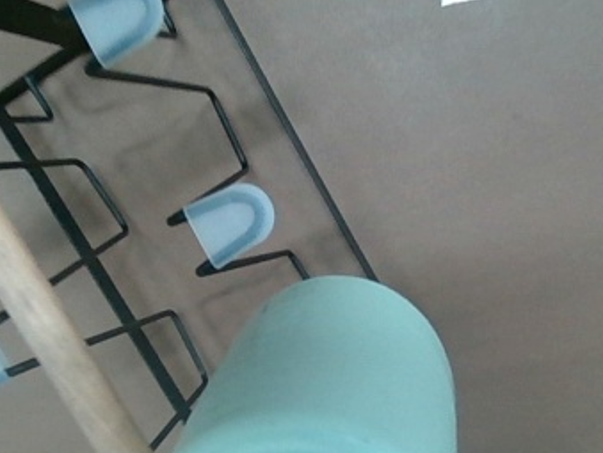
The grey-tipped pegs at [232, 222] are at a depth of 21.0 centimetres.
Weighing the surface at [337, 325] against the surface at [385, 59] for camera distance, the nearer is the surface at [337, 325].
Taking depth into account, the surface at [411, 242] and the grey-tipped pegs at [232, 222] are 16.1 centimetres apart.
The depth at the surface at [529, 38] is 32.8 centimetres.
A straight line from the surface at [157, 205] to the surface at [171, 39] would be 8.3 centimetres long.
The surface at [107, 93] sits 36.7 centimetres from the camera.
The camera is separated from the surface at [171, 39] by 35.8 centimetres.
